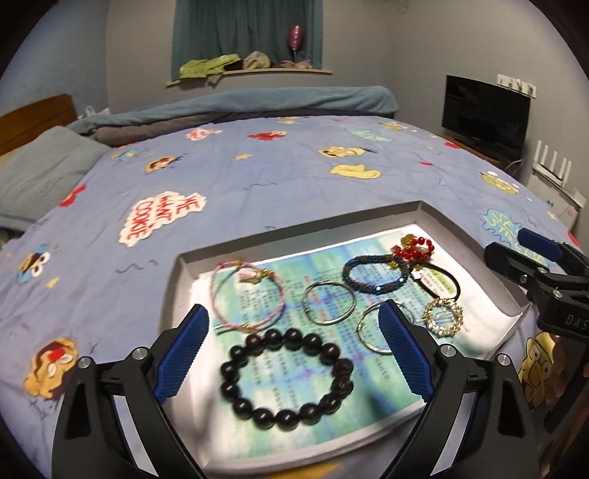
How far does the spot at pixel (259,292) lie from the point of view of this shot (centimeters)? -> 20.3 centimeters.
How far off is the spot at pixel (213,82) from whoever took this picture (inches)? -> 62.9 inches.
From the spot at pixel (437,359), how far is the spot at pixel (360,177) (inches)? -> 14.7 inches.
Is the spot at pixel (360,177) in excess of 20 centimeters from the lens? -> Yes.
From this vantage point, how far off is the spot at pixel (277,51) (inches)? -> 77.5 inches.
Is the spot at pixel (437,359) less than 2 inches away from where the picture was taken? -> No.
